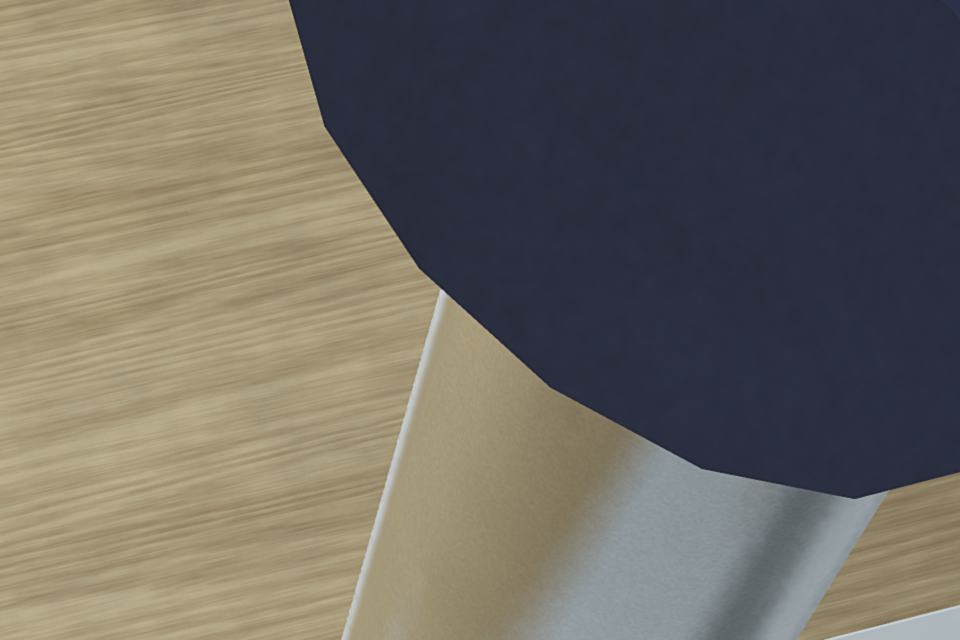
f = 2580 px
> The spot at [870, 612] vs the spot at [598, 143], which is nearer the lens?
spot at [598, 143]
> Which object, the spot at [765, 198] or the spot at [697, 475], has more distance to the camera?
spot at [697, 475]
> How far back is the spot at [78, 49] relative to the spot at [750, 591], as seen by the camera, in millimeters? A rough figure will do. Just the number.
1583
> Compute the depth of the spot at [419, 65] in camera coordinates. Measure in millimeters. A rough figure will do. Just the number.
289
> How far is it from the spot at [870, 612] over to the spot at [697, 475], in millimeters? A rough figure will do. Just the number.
1317
